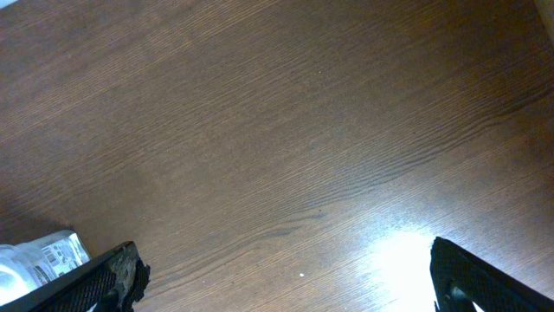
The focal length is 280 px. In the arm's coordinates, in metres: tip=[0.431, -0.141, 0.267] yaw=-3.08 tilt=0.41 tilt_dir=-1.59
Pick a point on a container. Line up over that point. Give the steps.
Container: at (35, 261)
Spot straight below the gripper: (268, 177)
Error right in the picture ≈ -0.246 m
Error up in the picture ≈ -0.082 m
Picture right, in the arm's axes = (cos(yaw), sin(yaw)) = (cos(-3.08), sin(-3.08)) = (-0.998, -0.062)
Picture up, in the arm's axes = (-sin(yaw), cos(yaw)) = (0.062, -0.998)
Move = error right × picture right + error up × picture up = -0.246 × (-0.998, -0.062) + (-0.082) × (0.062, -0.998) = (0.240, 0.097) m
Target = tip + move = (0.431, -0.141) + (0.240, 0.097) = (0.671, -0.044) m
Distance to move = √(0.240² + 0.097²) = 0.259 m
Lined up before moving (within 0.02 m)? 0.259 ≥ 0.02, so no
